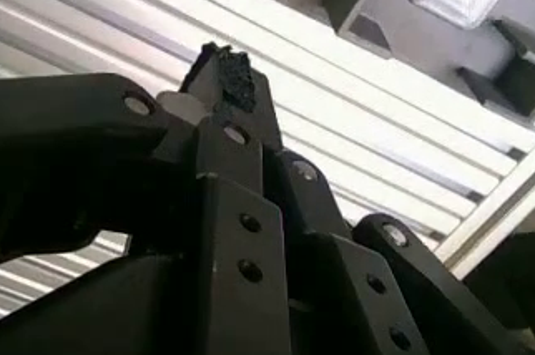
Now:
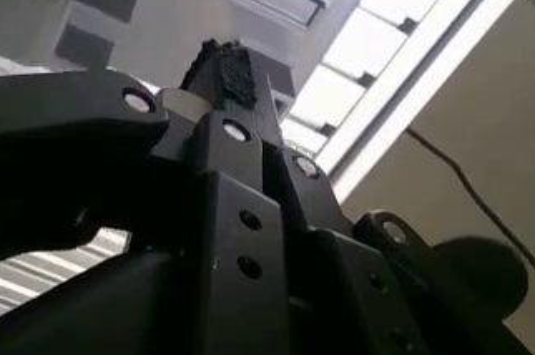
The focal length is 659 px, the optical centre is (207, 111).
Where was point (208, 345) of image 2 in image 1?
on the gripper
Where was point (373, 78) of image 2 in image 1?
out of view
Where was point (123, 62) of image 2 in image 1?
[384, 42]
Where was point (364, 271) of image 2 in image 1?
on the gripper
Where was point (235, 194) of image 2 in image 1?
on the gripper
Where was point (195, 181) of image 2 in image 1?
on the gripper
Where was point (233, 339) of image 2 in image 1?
on the gripper
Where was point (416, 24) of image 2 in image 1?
out of view
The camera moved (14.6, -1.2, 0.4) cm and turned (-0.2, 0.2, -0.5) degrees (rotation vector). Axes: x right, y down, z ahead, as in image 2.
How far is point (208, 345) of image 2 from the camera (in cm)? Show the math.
Match in image 1: it moves with the camera, so can't triangulate
Estimated depth ~ 6.7 cm
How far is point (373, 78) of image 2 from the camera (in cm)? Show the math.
Match in image 1: out of view, so can't triangulate
Estimated depth ~ 38.1 cm
